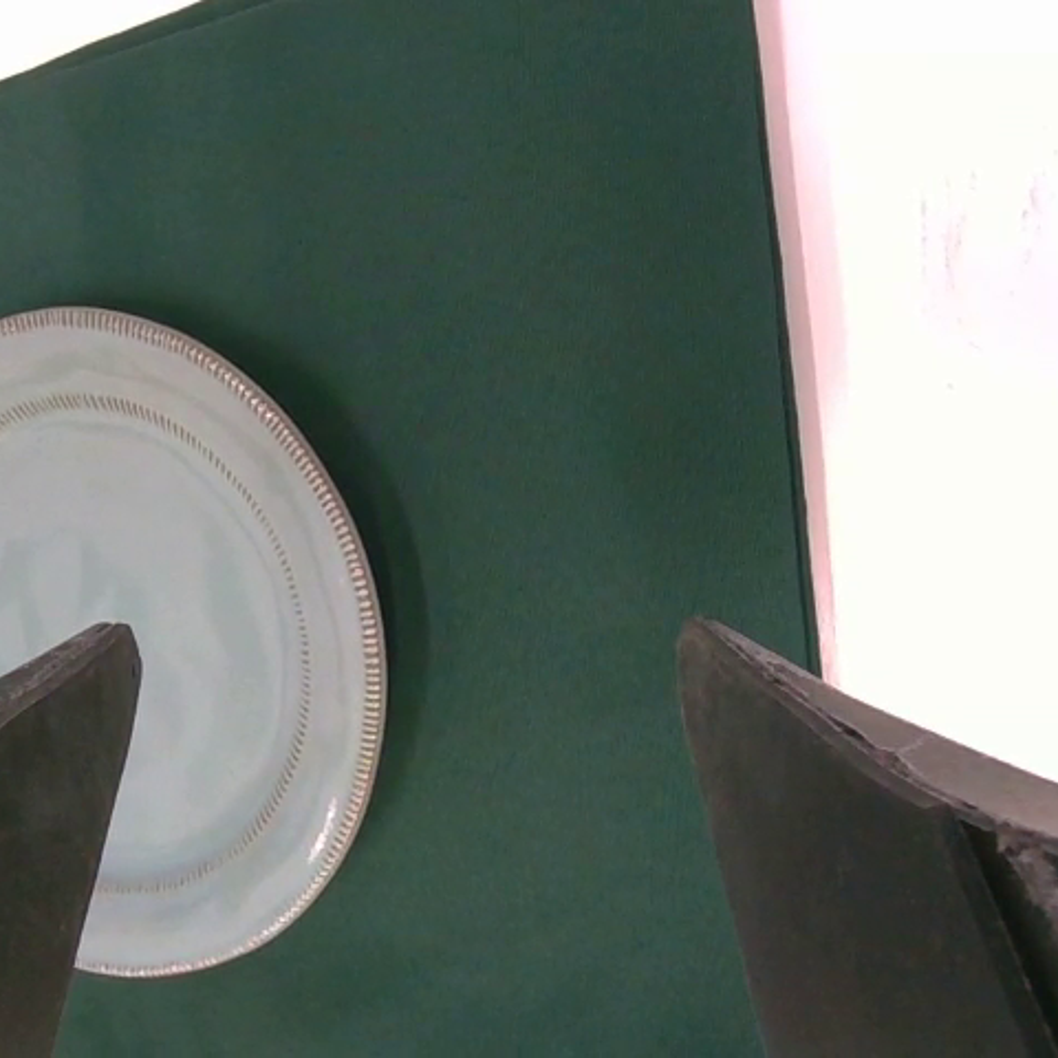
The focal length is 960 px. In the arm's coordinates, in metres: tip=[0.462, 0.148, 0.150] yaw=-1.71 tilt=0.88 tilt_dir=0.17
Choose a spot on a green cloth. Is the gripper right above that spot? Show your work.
Green cloth: at (419, 197)
Spot straight below the gripper: (563, 564)
Offset right in the image ≈ -0.042 m
Offset up in the image ≈ 0.105 m
Image right, in the arm's axes = (cos(yaw), sin(yaw)) = (cos(-1.71), sin(-1.71)) = (-0.139, -0.990)
Image up, in the arm's axes = (-sin(yaw), cos(yaw)) = (0.990, -0.139)
Move = offset right × image right + offset up × image up = -0.042 × (-0.139, -0.990) + 0.105 × (0.990, -0.139) = (0.110, 0.027) m
Goal = tip + move = (0.462, 0.148) + (0.110, 0.027) = (0.572, 0.175) m
Distance to move = √(0.110² + 0.027²) = 0.113 m
Lined up (within 0.02 m)? 0.113 ≥ 0.02, so no
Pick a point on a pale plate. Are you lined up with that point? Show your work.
Pale plate: at (89, 486)
Spot straight below the gripper: (563, 564)
Offset right in the image ≈ -0.158 m
Offset up in the image ≈ 0.021 m
Image right, in the arm's axes = (cos(yaw), sin(yaw)) = (cos(-1.71), sin(-1.71)) = (-0.139, -0.990)
Image up, in the arm's axes = (-sin(yaw), cos(yaw)) = (0.990, -0.139)
Move = offset right × image right + offset up × image up = -0.158 × (-0.139, -0.990) + 0.021 × (0.990, -0.139) = (0.043, 0.154) m
Goal = tip + move = (0.462, 0.148) + (0.043, 0.154) = (0.505, 0.302) m
Distance to move = √(0.043² + 0.154²) = 0.160 m
Lined up (within 0.02 m)? 0.160 ≥ 0.02, so no
